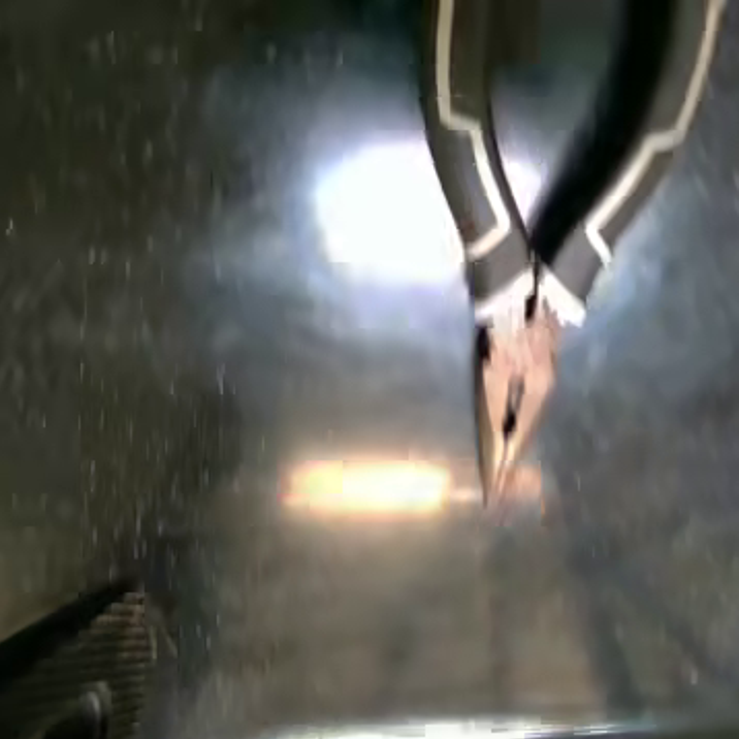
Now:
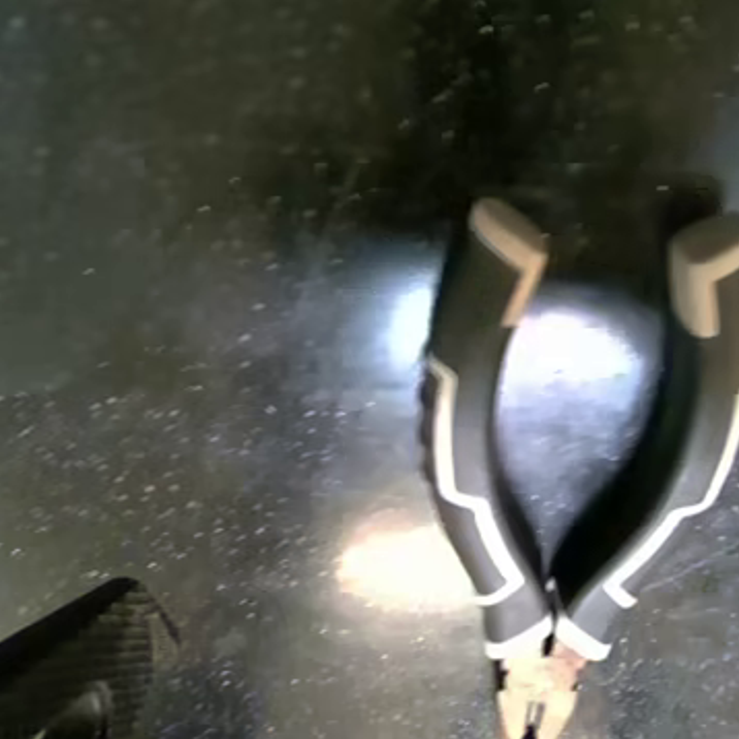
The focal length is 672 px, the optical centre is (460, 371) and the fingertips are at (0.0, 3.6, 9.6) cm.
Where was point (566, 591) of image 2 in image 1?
[547, 252]
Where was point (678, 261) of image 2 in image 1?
out of view
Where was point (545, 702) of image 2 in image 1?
[525, 382]
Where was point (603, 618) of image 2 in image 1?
[583, 270]
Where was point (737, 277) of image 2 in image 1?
out of view
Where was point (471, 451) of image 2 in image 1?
[468, 69]
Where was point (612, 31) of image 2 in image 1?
out of view
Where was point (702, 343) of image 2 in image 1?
out of view
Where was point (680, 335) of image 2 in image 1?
out of view
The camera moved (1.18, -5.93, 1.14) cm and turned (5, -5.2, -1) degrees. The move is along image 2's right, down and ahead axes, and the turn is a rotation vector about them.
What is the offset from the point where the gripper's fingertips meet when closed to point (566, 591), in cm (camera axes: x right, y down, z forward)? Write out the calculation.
Same point in image 1: (547, 252)
Lens distortion: small
Without the rotation = (547, 252) rotated by (-5, 5.2, 1) degrees = (610, 312)
Shift in y = 312 - 591 = -279 px
Pixels from centre = 312 - 371 = -59 px
Depth = (focal length * move down - pixels from centre * move ahead) / shift = (672 * (-5.93) - (-59) * 1.14) / (-279) = (-3984.96 - (-67.26)) / (-279) = -3917.7 / (-279) = 14.0 cm
Right of the camera = (x - centre x) * depth / focal length = (566 - 460) * 14.0 / 672 = 2.2 cm
Down from the camera = (y - centre y) * depth / focal length = (591 - 371) * 14.0 / 672 = 4.6 cm
From the fingertips = (right, down, depth) - fingertips = (2.2, 4.6, 14.0) - (0.0, 3.6, 9.6) = (2.2, 1.0, 4.4) cm
Between the fingers? no
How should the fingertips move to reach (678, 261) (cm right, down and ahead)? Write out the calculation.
Same point in image 1: out of view, so can't triangulate
Depth by eye ≈ 10.6 cm
Right of the camera = (x - centre x) * depth / focal length = (678 - 460) * 10.6 / 672 = 3.4 cm
Down from the camera = (y - centre y) * depth / focal length = (261 - 371) * 10.6 / 672 = -1.7 cm
From the fingertips = (right, down, depth) - fingertips = (3.4, -1.7, 10.6) - (0.0, 3.6, 9.6) = (3.4, -5.3, 1.0) cm
Between the fingers? no
